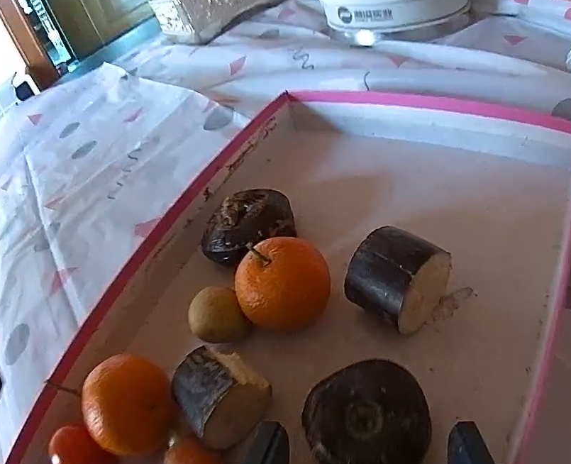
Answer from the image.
(1) I'd like to know which is nearer the camera: the pink tray at x=434, y=105 or the surface at x=157, y=192.
Solution: pink tray at x=434, y=105
(2) Camera-to-surface at x=498, y=79 range in inches?
Solution: 9.6
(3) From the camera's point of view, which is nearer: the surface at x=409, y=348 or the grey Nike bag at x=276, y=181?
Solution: Not in frame
(4) Where in the image do you see the pink-rimmed tray, and how far from the camera (in inches)?
Solution: x=563, y=275, 5.1 in
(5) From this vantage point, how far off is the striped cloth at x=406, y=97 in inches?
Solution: Not in view
